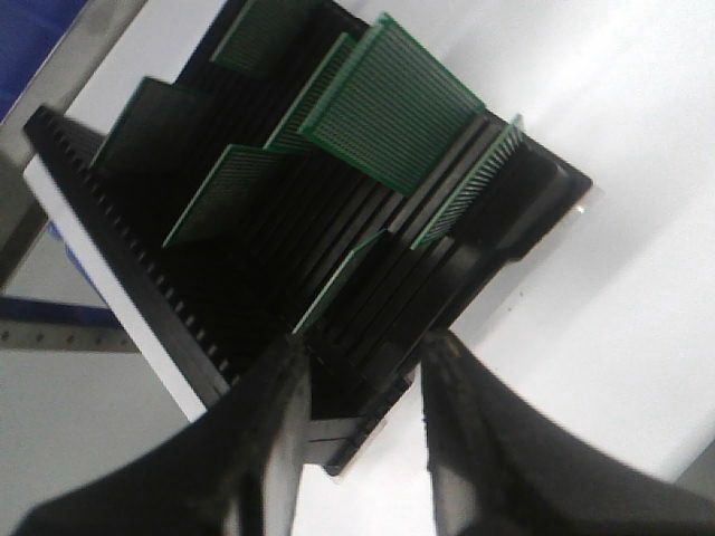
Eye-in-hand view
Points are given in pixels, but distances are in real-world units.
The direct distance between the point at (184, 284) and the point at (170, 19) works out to 271 mm.
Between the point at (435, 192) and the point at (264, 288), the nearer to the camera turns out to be the point at (435, 192).
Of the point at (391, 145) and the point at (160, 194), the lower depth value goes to the point at (391, 145).
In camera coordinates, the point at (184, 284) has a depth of 266 mm.
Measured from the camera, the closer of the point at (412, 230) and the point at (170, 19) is the point at (412, 230).
